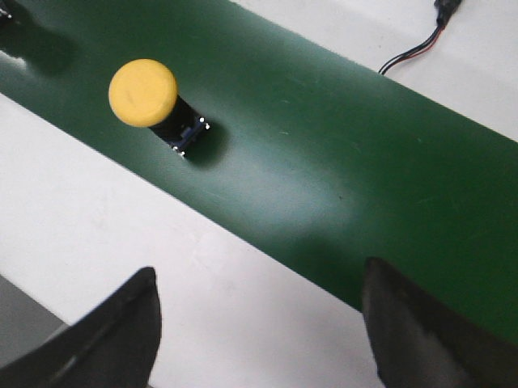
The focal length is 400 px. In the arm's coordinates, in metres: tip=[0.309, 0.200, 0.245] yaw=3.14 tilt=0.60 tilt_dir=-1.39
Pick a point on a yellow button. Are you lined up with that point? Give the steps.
Yellow button: pixel (142, 93)
Where the gripper would land if it went straight down: (296, 282)
Gap right in the image ≈ -0.060 m
Gap up in the image ≈ 0.092 m
Image right, in the arm's axes = (cos(yaw), sin(yaw)) = (cos(3.14), sin(3.14)) = (-1.000, 0.002)
Image up, in the arm's axes = (-sin(yaw), cos(yaw)) = (-0.002, -1.000)
Move = gap right × image right + gap up × image up = -0.060 × (-1.000, 0.002) + 0.092 × (-0.002, -1.000) = (0.060, -0.092) m
Target = tip + move = (0.309, 0.200) + (0.060, -0.092) = (0.369, 0.108) m
Length of the move = √(0.060² + (-0.092)²) = 0.110 m
Lined up (within 0.02 m)? 0.110 ≥ 0.02, so no
